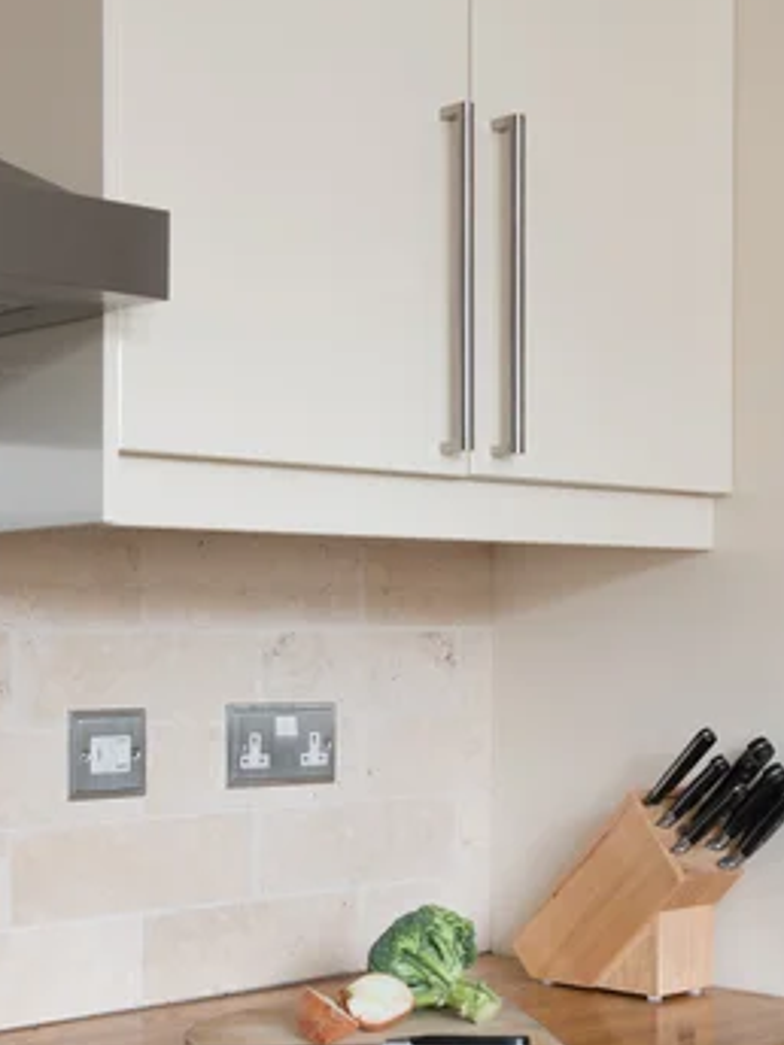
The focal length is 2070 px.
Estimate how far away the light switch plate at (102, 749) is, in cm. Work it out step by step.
Edge pixels: (107, 709), (107, 799)
Real size ≈ 9.2 cm
Size in the image = 799 - 709 = 90 px
Distance from the camera = focal length × real size / size in the image = 2070 × 9.2 / 90 = 211.6 cm
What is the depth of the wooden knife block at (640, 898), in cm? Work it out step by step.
Edge pixels: (655, 811), (532, 979)
Real size ≈ 22.4 cm
Size in the image = √((655 - 532)² + (979 - 811)²) = 208 px
Distance from the camera = focal length × real size / size in the image = 2070 × 22.4 / 208 = 222.9 cm
